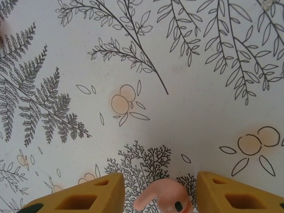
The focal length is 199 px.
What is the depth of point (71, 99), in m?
0.107
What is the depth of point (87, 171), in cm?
11.7
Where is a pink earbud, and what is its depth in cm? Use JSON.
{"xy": [167, 203], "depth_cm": 8.8}
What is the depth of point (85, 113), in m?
0.106
